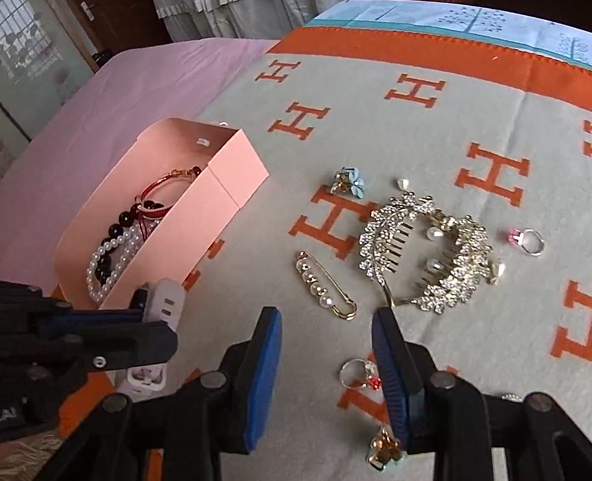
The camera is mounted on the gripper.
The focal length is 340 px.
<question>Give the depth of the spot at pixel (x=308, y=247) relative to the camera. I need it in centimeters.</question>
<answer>approx. 21.0 cm</answer>
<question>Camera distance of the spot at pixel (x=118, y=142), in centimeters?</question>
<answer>approx. 73.6 cm</answer>
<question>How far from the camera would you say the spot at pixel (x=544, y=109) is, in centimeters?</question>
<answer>approx. 19.8 cm</answer>
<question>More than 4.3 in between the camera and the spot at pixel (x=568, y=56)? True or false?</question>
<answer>true</answer>
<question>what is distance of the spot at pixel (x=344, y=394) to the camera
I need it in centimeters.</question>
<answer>approx. 15.4 cm</answer>
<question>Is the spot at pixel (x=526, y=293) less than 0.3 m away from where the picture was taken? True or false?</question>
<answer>true</answer>
